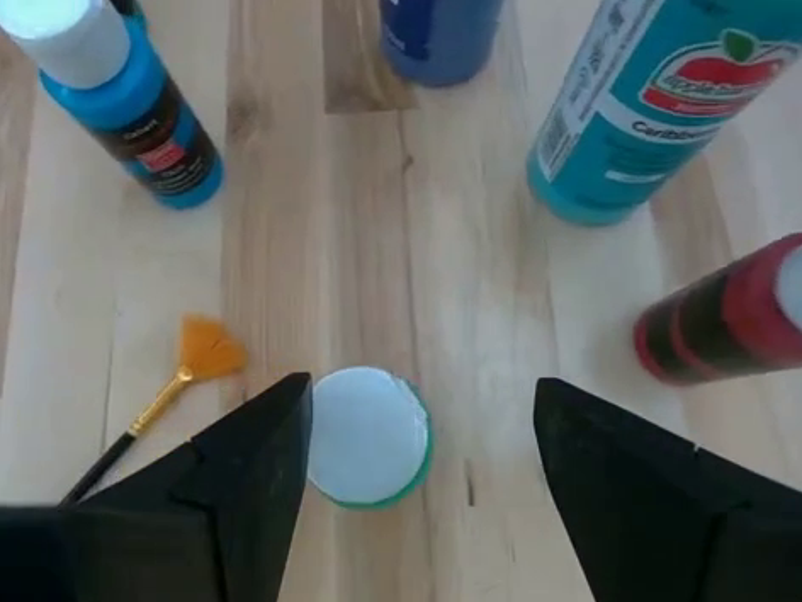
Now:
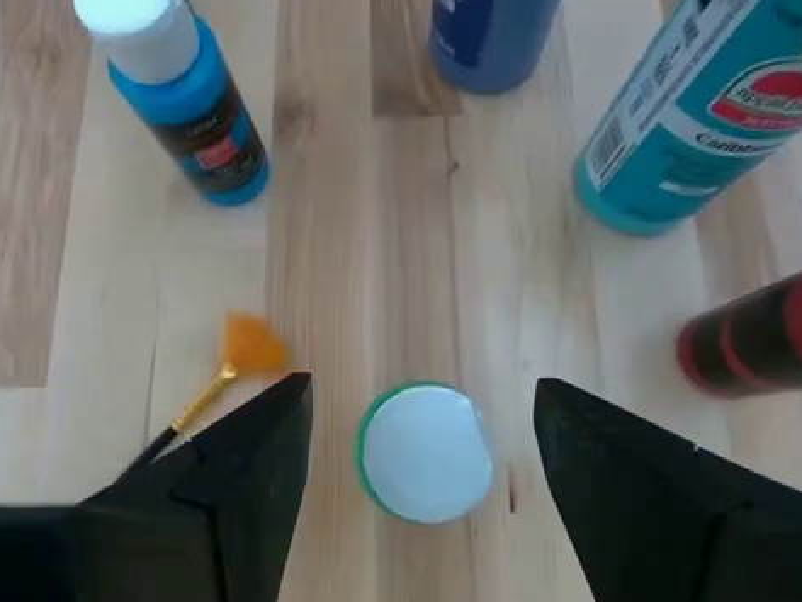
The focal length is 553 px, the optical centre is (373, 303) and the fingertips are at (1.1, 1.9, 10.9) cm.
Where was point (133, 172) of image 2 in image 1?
[86, 176]
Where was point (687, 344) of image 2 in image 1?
[643, 333]
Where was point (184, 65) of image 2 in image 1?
[114, 68]
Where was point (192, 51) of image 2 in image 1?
[122, 54]
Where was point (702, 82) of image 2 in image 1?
[631, 70]
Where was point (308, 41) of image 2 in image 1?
[260, 38]
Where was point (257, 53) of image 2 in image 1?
[208, 52]
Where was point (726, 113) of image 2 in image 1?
[657, 100]
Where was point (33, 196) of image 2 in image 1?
out of view
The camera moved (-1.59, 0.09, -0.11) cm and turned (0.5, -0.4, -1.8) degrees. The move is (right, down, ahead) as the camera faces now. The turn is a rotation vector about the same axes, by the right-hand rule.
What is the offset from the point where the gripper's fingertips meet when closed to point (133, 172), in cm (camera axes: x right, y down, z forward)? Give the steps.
Same point in image 1: (86, 176)
Lens distortion: small
Corrected for the turn = (86, 176) rotated by (-0.5, 0.4, 1.8) degrees = (95, 173)
Shift in x = 95 - 133 = -38 px
Pixels from centre = 95 - 373 = -278 px
Depth = (focal length · move right - pixels from centre · move ahead) / shift = (553 · (-1.59) - (-278) · (-0.11)) / (-38) = (-879.27 - 30.58) / (-38) = -909.85 / (-38) = 23.9 cm
Right of the camera = (x - centre x) · depth / focal length = (133 - 373) · 23.9 / 553 = -10.4 cm
Down from the camera = (y - centre y) · depth / focal length = (172 - 303) · 23.9 / 553 = -5.7 cm
Offset = (right, down, depth) - fingertips = (-10.4, -5.7, 23.9) - (1.1, 1.9, 10.9) = (-11.5, -7.6, 13.0) cm
Would closing now pinch that exact spot? no
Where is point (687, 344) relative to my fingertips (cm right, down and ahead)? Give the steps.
Same point in image 1: (643, 333)
Lens distortion: small
Corrected for the turn = (643, 333) rotated by (-0.5, 0.4, 1.8) degrees = (647, 347)
Shift in x = 647 - 687 = -40 px
Pixels from centre = 647 - 373 = 274 px
Depth = (focal length · move right - pixels from centre · move ahead) / shift = (553 · (-1.59) - 274 · (-0.11)) / (-40) = (-879.27 - (-30.14)) / (-40) = -849.13 / (-40) = 21.2 cm
Right of the camera = (x - centre x) · depth / focal length = (687 - 373) · 21.2 / 553 = 12.0 cm
Down from the camera = (y - centre y) · depth / focal length = (344 - 303) · 21.2 / 553 = 1.6 cm
Offset = (right, down, depth) - fingertips = (12.0, 1.6, 21.2) - (1.1, 1.9, 10.9) = (10.9, -0.3, 10.3) cm
Would closing now pinch that exact spot? no
